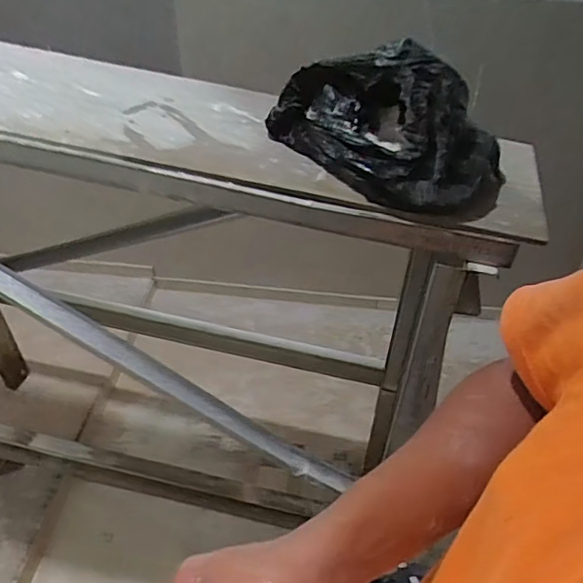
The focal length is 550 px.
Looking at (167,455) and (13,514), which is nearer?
(13,514)

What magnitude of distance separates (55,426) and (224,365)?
527 millimetres

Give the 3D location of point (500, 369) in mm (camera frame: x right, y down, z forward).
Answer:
(171, 64, 453)

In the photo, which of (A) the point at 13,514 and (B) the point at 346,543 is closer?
(B) the point at 346,543

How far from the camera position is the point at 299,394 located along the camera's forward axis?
182.2 centimetres

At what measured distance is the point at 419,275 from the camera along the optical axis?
0.940m

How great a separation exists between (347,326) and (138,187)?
145.7cm

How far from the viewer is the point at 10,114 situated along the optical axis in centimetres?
70.2

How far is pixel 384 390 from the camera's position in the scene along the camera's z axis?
1238 mm

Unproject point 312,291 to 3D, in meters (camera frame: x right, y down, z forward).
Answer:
(0.079, 0.002, 2.108)

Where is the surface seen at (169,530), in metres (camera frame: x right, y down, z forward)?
(-0.344, 0.671, 1.560)

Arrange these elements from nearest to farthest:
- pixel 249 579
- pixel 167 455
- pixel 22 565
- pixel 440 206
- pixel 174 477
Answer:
pixel 249 579 < pixel 440 206 < pixel 174 477 < pixel 22 565 < pixel 167 455

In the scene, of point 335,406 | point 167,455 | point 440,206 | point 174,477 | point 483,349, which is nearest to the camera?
point 440,206

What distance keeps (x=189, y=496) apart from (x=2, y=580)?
597 millimetres

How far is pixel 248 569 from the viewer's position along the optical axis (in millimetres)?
340

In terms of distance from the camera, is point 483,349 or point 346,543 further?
point 483,349

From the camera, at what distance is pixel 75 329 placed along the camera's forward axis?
0.832 metres

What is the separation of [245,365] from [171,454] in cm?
36.0

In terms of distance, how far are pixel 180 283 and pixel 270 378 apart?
54.2 cm

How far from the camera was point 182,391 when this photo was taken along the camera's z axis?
890 mm

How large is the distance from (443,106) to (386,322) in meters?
1.529

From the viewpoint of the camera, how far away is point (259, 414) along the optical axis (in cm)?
181.0

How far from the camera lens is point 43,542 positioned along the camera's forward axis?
138.3 centimetres
